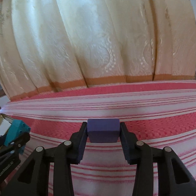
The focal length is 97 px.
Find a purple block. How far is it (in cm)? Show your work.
Position in the image: (103, 130)
Opposite edges: (86, 130), (119, 130)
Apparent size = 119 - 86 = 33 px
Physical size ≈ 3.6 cm
Distance = focal length * physical size / apparent size = 97 * 3.6 / 33 = 10.6 cm
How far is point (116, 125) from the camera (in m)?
0.106
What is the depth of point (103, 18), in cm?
21.2
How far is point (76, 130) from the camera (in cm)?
20.1
